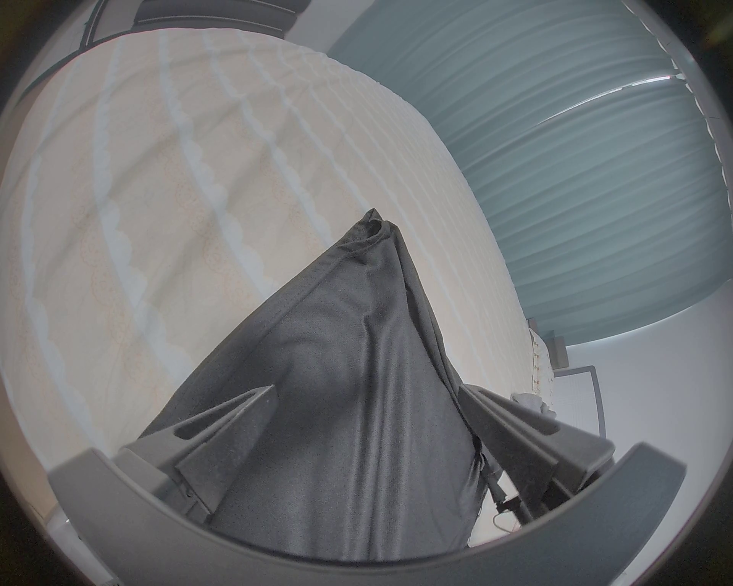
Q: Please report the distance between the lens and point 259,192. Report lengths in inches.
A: 5.6 in.
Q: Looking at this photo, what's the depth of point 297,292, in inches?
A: 5.6 in.
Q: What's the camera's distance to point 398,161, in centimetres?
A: 34.4 cm.
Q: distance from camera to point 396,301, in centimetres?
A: 19.2 cm.
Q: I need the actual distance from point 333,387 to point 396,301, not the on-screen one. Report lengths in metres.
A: 0.099 m.
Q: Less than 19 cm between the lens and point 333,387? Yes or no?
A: Yes.
